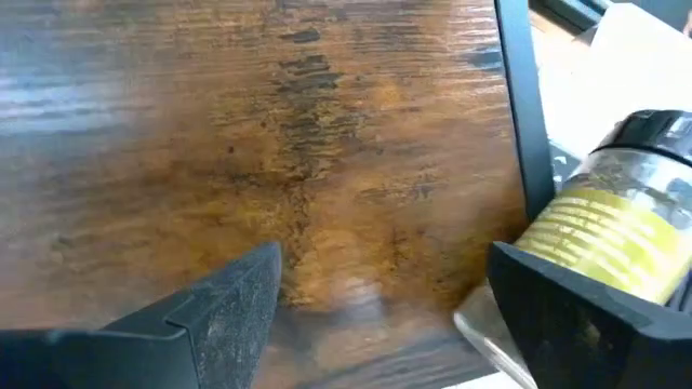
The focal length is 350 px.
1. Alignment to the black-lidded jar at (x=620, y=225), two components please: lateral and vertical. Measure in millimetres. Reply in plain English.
86 mm right and 2 mm up to line up with the black-lidded jar at (x=620, y=225).
